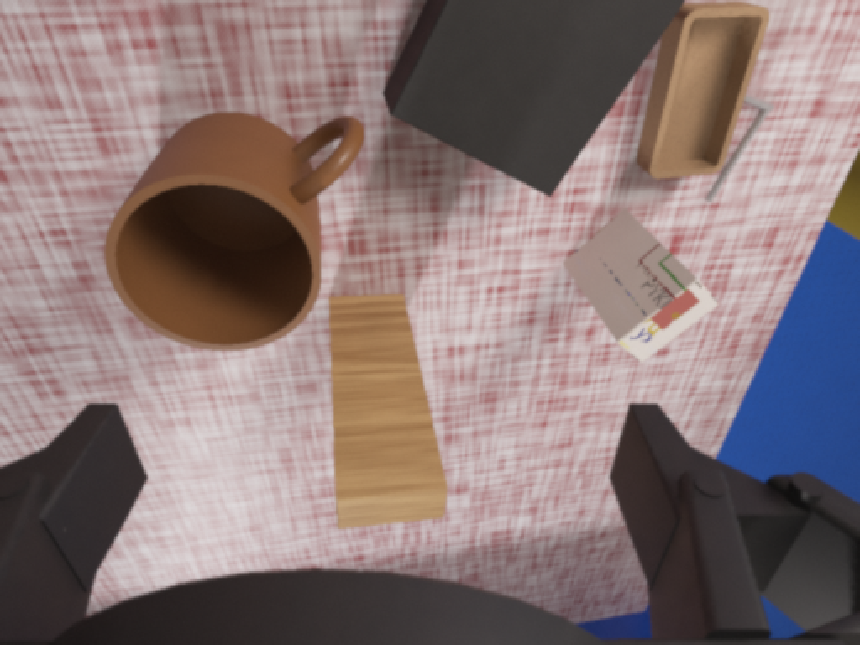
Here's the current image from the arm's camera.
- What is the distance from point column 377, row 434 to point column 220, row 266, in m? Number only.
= 0.14
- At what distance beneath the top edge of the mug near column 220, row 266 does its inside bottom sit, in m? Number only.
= 0.09
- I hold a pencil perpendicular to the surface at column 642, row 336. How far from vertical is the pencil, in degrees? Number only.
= 1
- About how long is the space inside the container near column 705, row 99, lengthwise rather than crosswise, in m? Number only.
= 0.08
